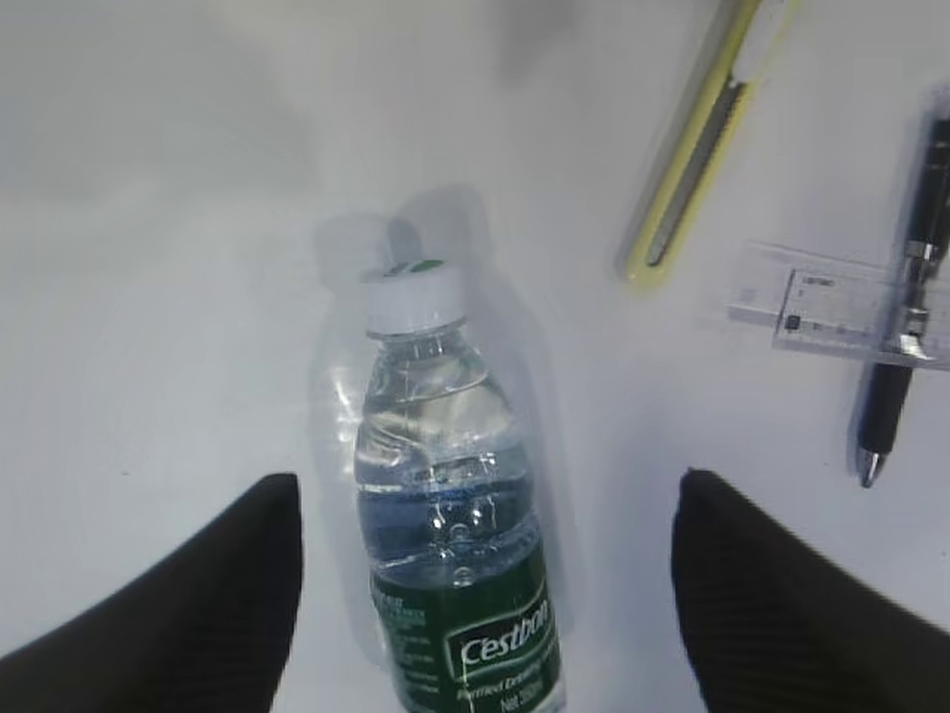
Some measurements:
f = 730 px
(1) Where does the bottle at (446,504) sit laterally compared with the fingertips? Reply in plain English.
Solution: The left/right displacement of the bottle at (446,504) relative to the tool tip is 0.5 inches left.
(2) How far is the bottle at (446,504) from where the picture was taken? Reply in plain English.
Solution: Measured from the camera, the bottle at (446,504) is 8.9 inches away.
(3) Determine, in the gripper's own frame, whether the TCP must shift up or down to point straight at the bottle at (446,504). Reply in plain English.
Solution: To aim directly at the bottle at (446,504), the end effector must shift, in its own frame, down.
